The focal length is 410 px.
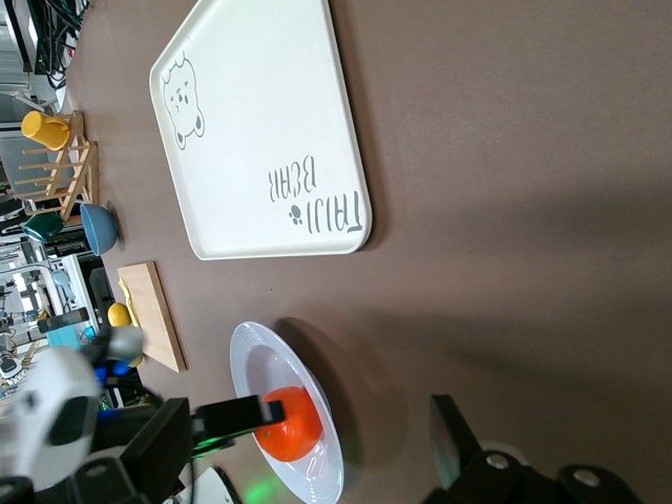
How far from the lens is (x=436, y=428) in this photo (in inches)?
5.52

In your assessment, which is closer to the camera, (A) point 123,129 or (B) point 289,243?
(B) point 289,243

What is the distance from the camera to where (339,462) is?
1.277 ft

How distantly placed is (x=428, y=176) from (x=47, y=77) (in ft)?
4.039

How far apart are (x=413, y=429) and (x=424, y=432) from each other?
13 mm

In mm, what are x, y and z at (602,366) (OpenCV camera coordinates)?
(138, 59, 211)

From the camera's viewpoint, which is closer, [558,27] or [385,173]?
[558,27]

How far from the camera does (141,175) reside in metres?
0.747

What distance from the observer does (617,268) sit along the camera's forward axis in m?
0.194

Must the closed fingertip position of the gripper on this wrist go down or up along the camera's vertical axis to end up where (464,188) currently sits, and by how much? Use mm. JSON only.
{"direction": "up", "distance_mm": 99}

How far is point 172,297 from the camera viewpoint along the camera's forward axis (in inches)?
31.31

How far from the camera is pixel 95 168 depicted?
1017mm

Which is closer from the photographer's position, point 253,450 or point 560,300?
point 560,300

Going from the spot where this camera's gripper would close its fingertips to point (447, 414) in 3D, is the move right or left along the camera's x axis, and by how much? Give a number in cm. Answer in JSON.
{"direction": "right", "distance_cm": 4.6}

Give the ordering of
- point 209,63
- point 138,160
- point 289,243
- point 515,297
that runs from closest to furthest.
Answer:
point 515,297
point 289,243
point 209,63
point 138,160

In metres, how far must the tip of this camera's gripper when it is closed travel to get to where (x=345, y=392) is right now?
0.253

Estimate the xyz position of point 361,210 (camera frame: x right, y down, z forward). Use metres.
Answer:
(0.018, -0.034, 0.316)

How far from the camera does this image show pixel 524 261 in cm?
23.0

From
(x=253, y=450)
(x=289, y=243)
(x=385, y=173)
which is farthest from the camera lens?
(x=253, y=450)

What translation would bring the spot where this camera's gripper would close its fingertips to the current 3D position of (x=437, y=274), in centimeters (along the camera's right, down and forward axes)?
(7.9, -4.5, 11.6)

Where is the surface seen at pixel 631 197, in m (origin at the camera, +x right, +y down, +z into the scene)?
(0.133, -0.025, 0.183)

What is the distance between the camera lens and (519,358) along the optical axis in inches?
9.73

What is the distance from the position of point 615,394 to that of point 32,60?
4.765ft

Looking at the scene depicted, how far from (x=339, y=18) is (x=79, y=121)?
97.8 centimetres

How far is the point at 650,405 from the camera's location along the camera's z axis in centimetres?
19.8

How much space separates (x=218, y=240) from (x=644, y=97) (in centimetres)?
46.8

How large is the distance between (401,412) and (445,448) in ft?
0.765
